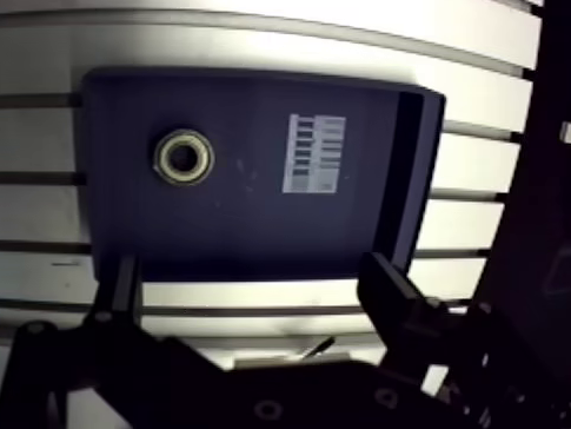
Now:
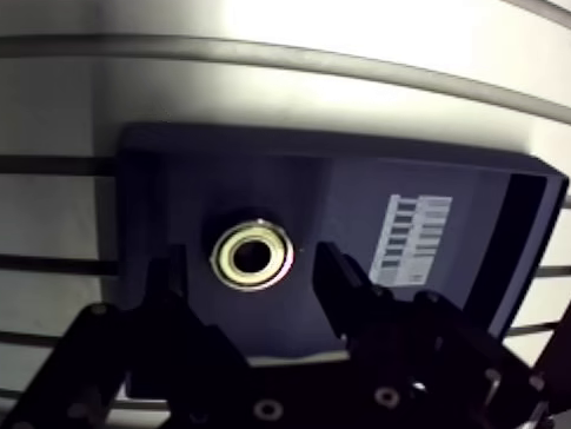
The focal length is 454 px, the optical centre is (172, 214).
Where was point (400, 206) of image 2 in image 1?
[300, 124]
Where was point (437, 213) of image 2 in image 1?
[334, 130]
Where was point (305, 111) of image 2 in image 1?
[219, 55]
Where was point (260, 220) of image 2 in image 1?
[188, 130]
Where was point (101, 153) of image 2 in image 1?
[76, 89]
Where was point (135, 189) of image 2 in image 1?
[99, 107]
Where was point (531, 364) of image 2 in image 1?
[468, 294]
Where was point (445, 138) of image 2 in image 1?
[335, 72]
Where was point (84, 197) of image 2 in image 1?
[64, 124]
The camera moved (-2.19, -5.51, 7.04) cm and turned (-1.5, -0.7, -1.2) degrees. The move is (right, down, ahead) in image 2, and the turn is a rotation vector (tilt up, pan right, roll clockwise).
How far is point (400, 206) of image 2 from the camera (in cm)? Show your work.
Match in image 1: (300, 124)
Lens distortion: too large to triangulate
Depth by eye ≈ 18.6 cm
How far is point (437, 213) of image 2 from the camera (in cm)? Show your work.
Match in image 1: (334, 130)
Lens distortion: too large to triangulate
Depth by eye ≈ 18.8 cm
